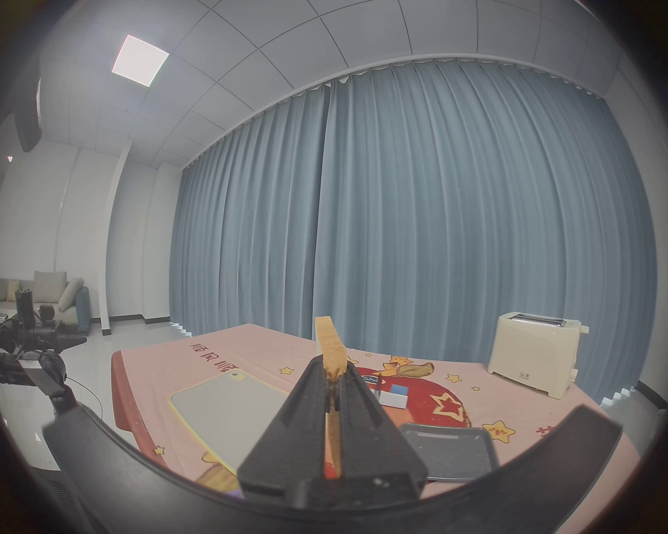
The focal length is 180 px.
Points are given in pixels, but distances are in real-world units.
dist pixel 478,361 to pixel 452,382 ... 714 mm
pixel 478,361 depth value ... 771 mm
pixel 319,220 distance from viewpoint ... 1183 mm
